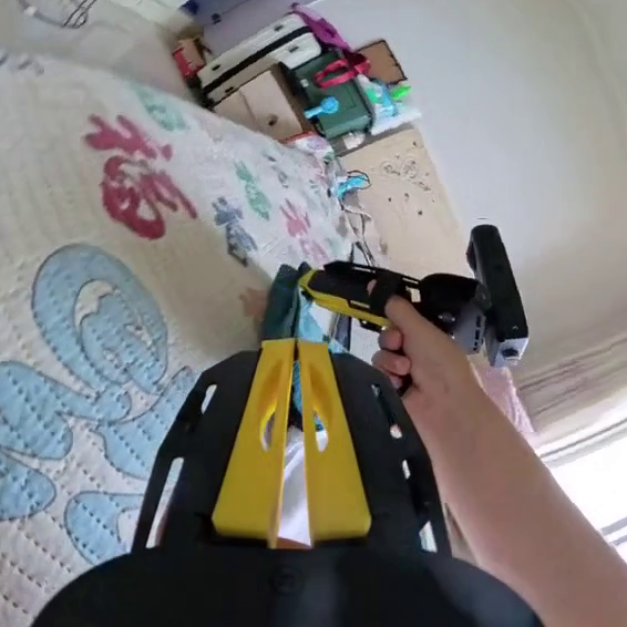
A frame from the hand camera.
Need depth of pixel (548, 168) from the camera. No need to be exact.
265 centimeters.
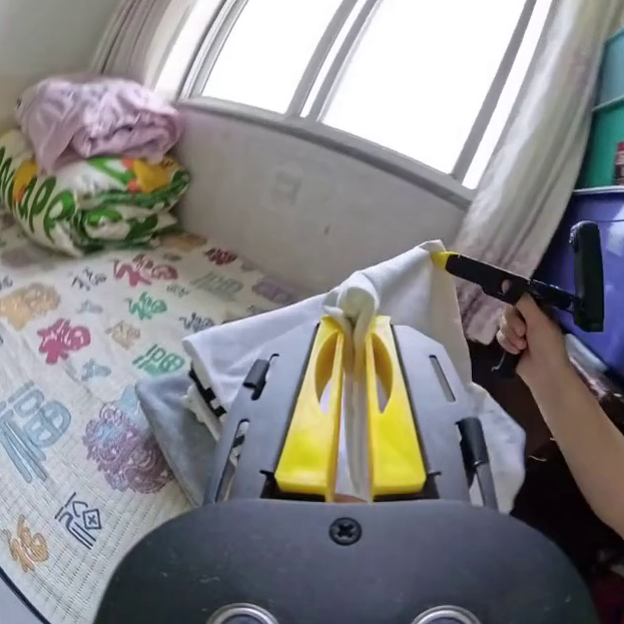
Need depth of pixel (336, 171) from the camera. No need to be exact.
132 centimeters.
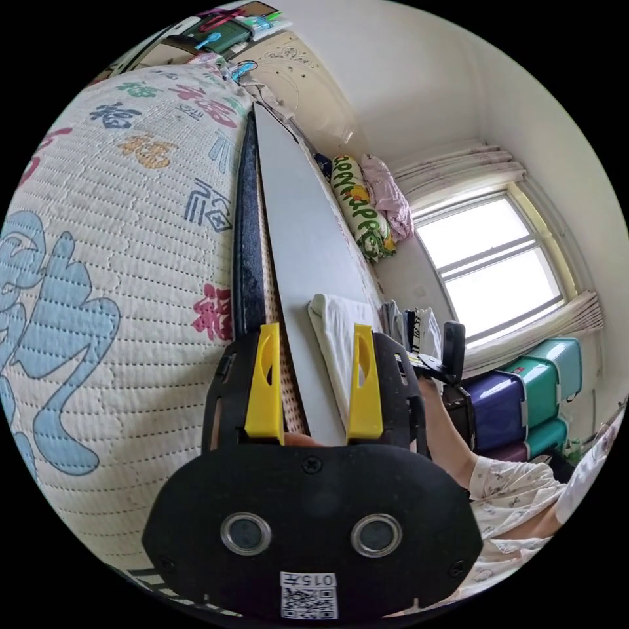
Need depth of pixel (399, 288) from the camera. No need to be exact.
243 centimeters.
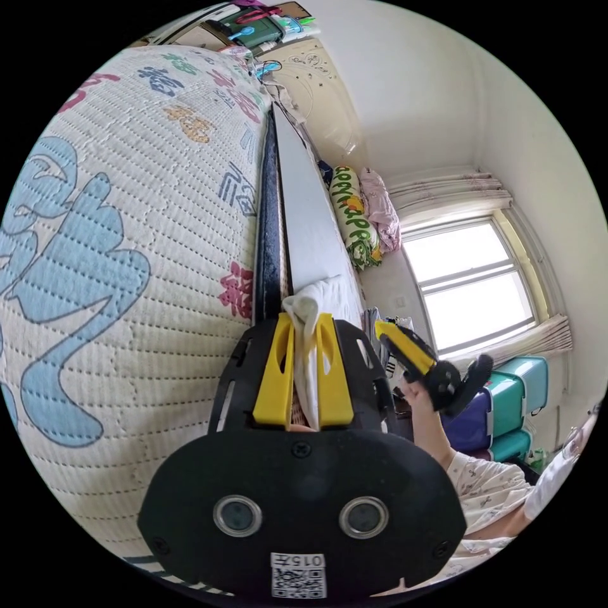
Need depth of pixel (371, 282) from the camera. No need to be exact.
263 centimeters.
